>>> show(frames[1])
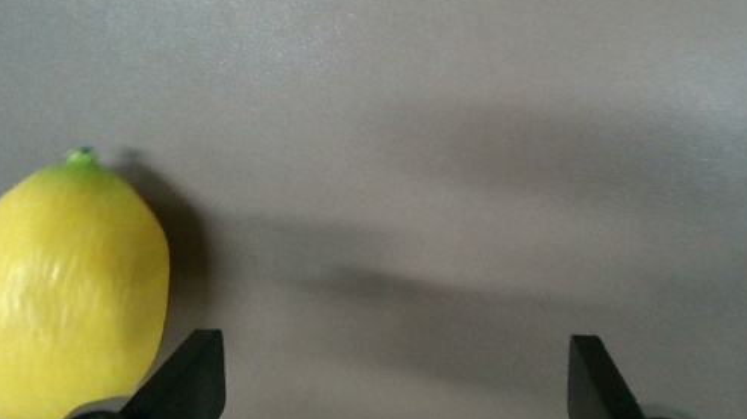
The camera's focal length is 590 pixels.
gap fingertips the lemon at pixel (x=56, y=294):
10.4 cm
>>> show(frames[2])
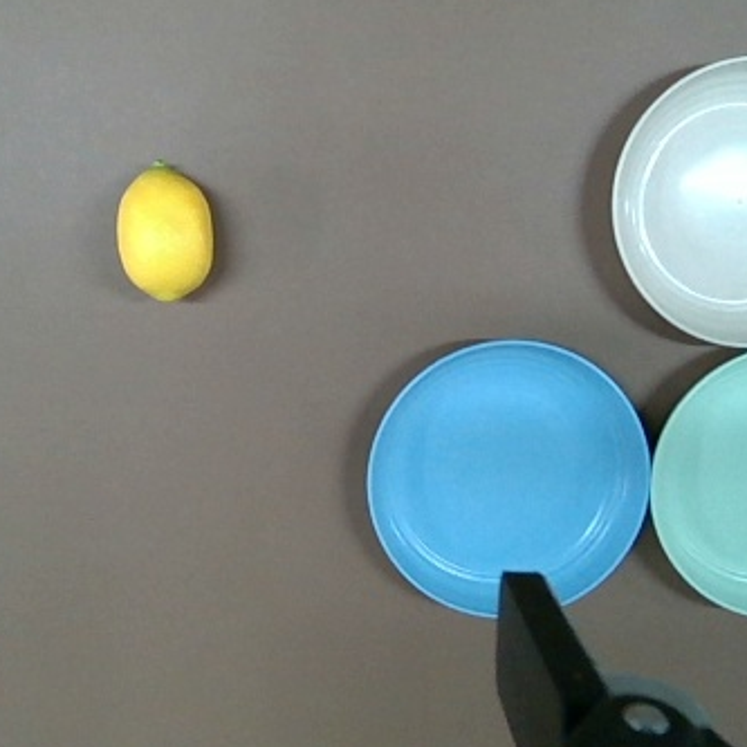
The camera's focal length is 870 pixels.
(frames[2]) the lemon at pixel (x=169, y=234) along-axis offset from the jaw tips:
39.6 cm
